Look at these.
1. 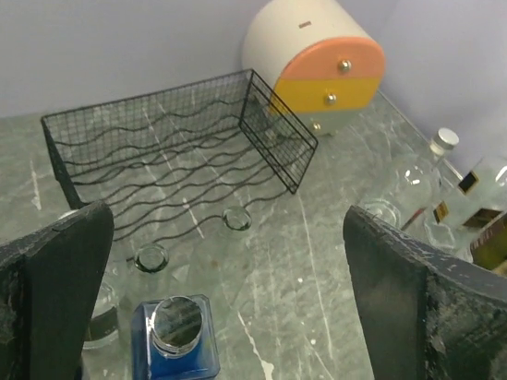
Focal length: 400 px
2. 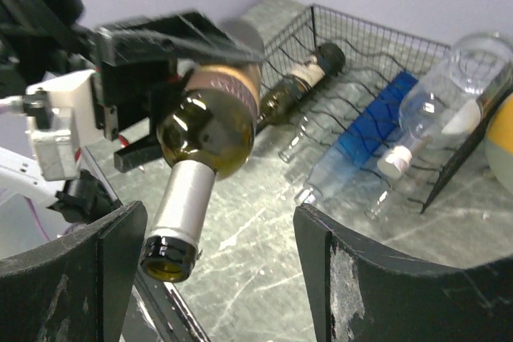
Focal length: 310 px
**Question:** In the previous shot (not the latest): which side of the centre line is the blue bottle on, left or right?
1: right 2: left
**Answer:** 2

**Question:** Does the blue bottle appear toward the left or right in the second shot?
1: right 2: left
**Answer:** 1

